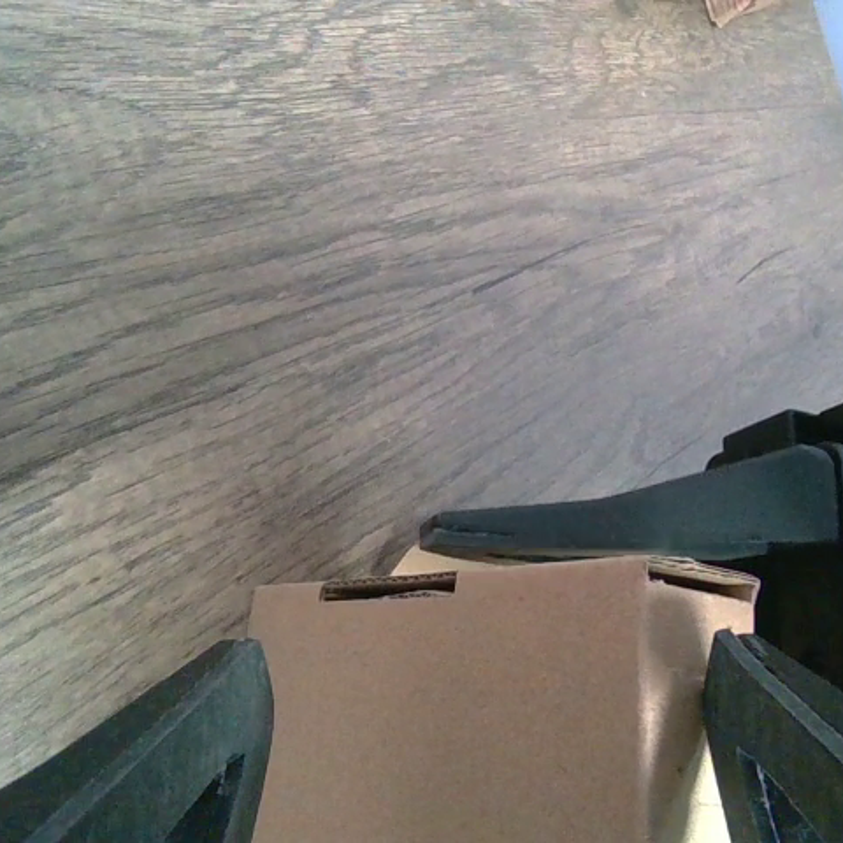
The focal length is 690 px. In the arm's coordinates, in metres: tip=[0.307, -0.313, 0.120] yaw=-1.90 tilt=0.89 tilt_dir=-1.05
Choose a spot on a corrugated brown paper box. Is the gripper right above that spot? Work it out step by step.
Corrugated brown paper box: at (517, 701)
Going straight down, the gripper lands at: (216, 623)
Gap right in the image ≈ 0.018 m
Gap up in the image ≈ -0.007 m
Image right, in the arm's axes = (cos(yaw), sin(yaw)) = (cos(-1.90), sin(-1.90)) = (-0.323, -0.946)
Image up, in the arm's axes = (-sin(yaw), cos(yaw)) = (0.946, -0.323)
Move = gap right * image right + gap up * image up = 0.018 * (-0.323, -0.946) + (-0.007) * (0.946, -0.323) = (-0.012, -0.015) m
Goal = tip + move = (0.307, -0.313) + (-0.012, -0.015) = (0.295, -0.328) m
Length of the move = sqrt((-0.012)^2 + (-0.015)^2) = 0.019 m
Lined up (within 0.02 m)? 0.019 < 0.02, so yes
